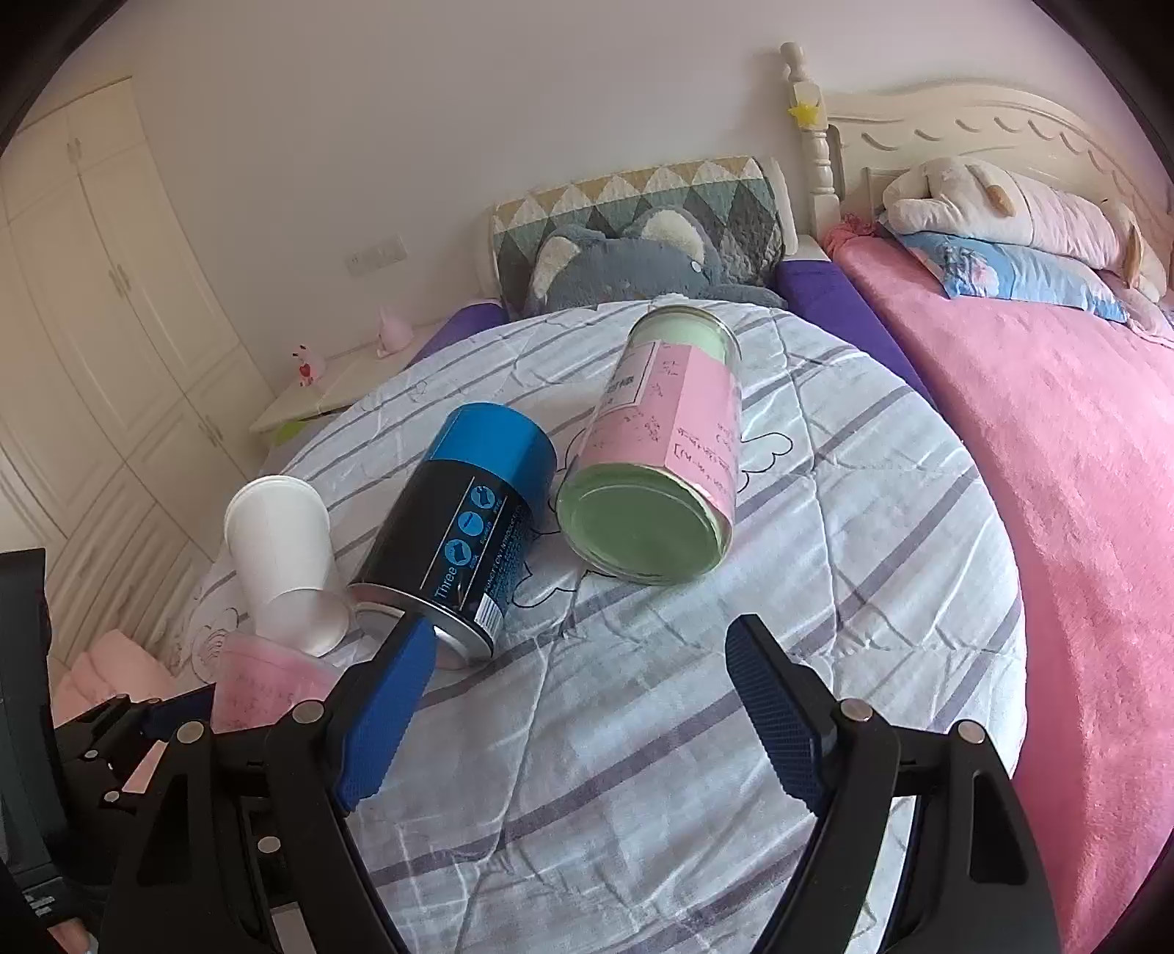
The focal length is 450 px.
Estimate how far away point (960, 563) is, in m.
0.140
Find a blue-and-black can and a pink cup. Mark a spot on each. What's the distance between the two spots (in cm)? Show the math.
Blue-and-black can: at (446, 558), depth: about 16.0 cm
Pink cup: at (266, 677), depth: about 13.8 cm
Offset in the image plane: about 8.9 cm
Depth offset = 16.0 - 13.8 = 2.2 cm
Total distance = sqrt(offset in the image plane^2 + depth offset^2) = sqrt(8.9^2 + 2.2^2) = 9.2 cm
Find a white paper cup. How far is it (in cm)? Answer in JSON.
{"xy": [275, 521], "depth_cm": 20.8}
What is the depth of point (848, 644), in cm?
13.9
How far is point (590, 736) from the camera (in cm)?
14.6
